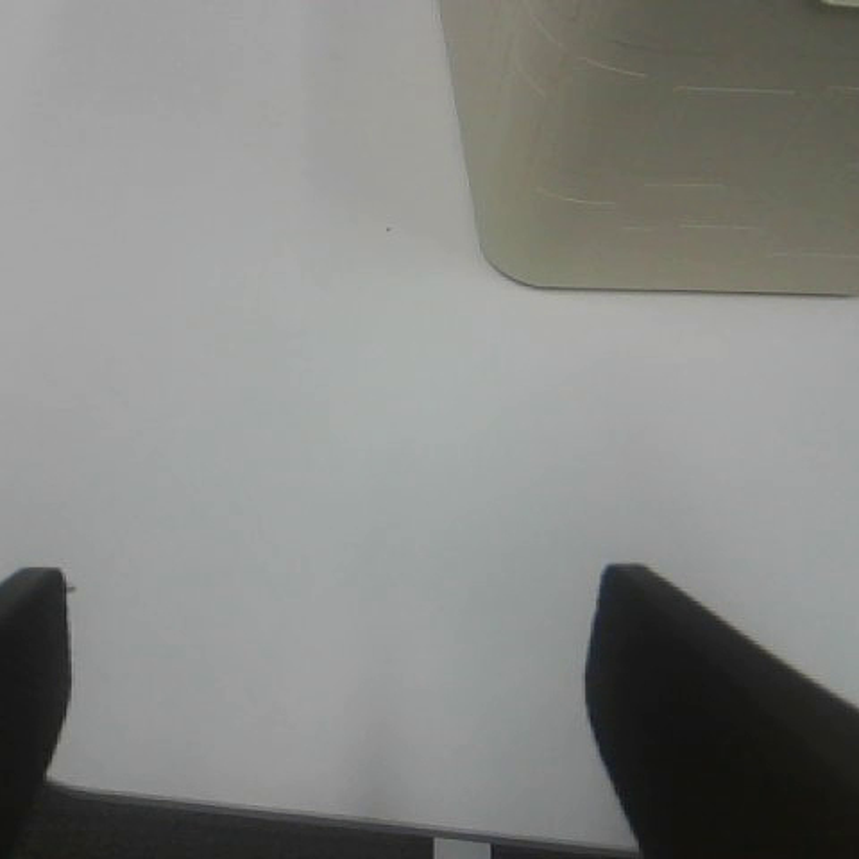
[request] What distance separates the beige bin located at (671, 145) from the camera?
[reply] 360 mm
[request] Estimate the left/right move needed to align the gripper with the beige bin located at (671, 145).
[reply] 142 mm to the right
[request] camera image wise should i go up or down to be aiming at the beige bin located at (671, 145)
[reply] up
